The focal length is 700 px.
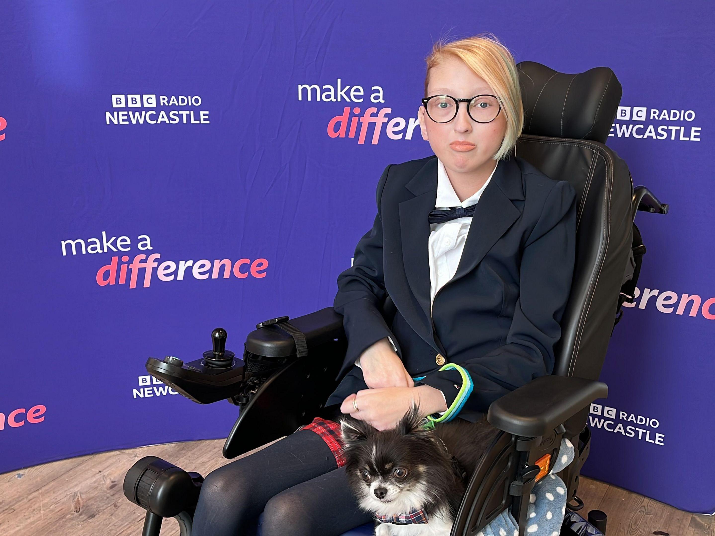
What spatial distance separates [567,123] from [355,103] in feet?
3.07

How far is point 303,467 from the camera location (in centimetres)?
143

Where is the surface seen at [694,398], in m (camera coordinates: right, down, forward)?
(1.07, 0.42, 2.18)

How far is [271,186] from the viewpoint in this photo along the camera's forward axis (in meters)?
2.53

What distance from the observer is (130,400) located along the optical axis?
2.69 m

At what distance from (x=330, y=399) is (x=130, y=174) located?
1311mm

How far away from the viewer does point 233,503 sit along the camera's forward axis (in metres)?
1.33

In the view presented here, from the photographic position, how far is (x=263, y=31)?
2378mm

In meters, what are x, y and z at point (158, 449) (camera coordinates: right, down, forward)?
(-0.77, 0.70, 2.73)

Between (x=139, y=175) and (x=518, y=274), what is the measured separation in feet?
4.91

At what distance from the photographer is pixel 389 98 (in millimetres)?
2369

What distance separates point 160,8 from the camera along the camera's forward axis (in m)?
2.33

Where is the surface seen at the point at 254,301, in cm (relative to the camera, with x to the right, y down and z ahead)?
(-39, 13, 267)

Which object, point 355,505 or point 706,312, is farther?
point 706,312

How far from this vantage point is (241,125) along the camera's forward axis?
2.47 metres

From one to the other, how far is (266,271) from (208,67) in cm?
75

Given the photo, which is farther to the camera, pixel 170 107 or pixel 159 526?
pixel 170 107

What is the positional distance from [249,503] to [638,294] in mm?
1445

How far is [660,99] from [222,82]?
1.43 metres

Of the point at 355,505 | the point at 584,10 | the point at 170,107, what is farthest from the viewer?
the point at 170,107

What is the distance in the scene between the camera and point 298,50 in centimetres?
239

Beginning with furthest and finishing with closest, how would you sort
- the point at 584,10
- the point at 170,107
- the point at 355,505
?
1. the point at 170,107
2. the point at 584,10
3. the point at 355,505
